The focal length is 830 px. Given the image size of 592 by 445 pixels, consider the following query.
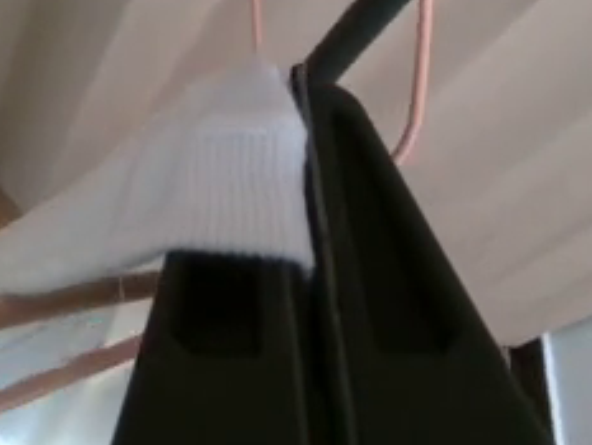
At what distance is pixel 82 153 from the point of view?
1.162 m

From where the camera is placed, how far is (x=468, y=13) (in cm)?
91.0

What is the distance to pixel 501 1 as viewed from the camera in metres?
0.885

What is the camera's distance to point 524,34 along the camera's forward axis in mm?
916

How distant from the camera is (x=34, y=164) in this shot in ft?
3.910

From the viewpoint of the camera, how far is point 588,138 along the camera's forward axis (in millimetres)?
1090

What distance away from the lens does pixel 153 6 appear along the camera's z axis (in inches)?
35.60
